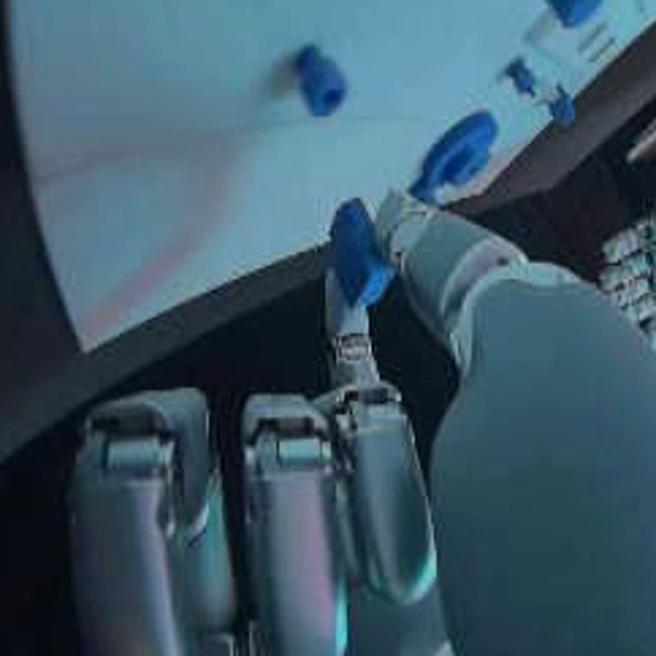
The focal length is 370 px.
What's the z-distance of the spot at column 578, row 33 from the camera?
157 millimeters
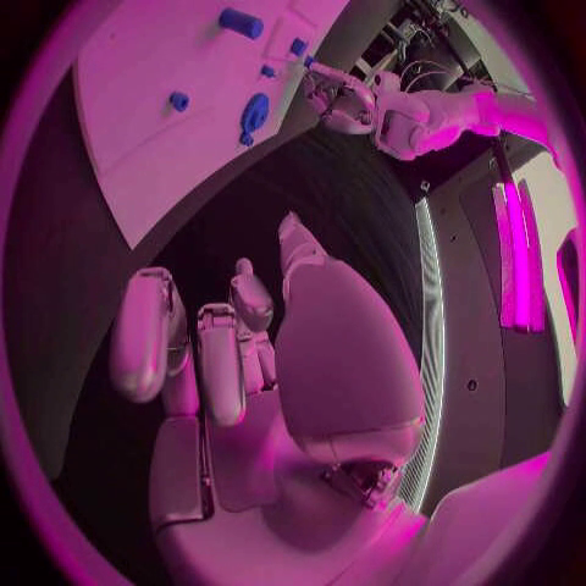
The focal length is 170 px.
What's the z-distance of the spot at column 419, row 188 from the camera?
2005 millimeters
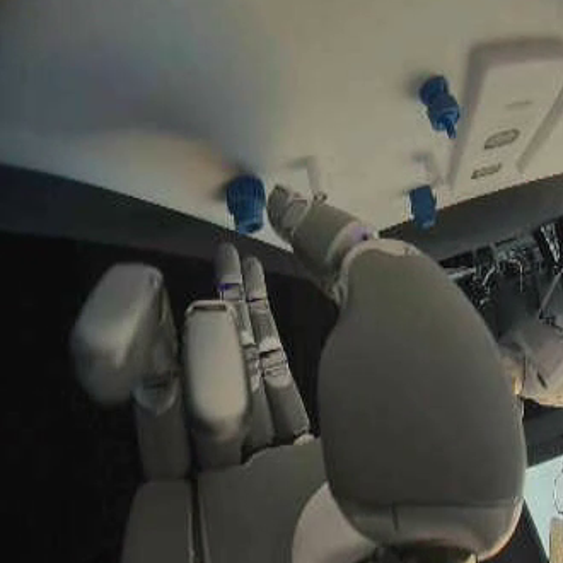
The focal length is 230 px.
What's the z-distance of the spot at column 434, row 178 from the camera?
118 millimeters
